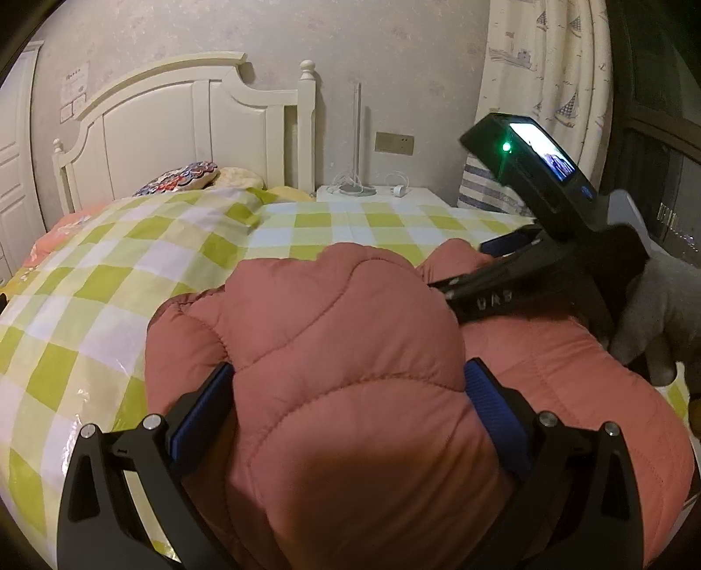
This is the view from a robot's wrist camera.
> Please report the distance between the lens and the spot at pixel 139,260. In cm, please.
Roughly 22.5 cm from the viewpoint.
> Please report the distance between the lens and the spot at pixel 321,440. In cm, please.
Roughly 7.4 cm from the viewpoint.
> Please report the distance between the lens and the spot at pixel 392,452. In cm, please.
Roughly 7.3 cm from the viewpoint.
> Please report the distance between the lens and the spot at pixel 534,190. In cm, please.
Roughly 10.7 cm from the viewpoint.
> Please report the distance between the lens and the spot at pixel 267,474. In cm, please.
Roughly 7.0 cm from the viewpoint.
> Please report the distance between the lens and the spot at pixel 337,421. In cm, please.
Roughly 7.8 cm from the viewpoint.
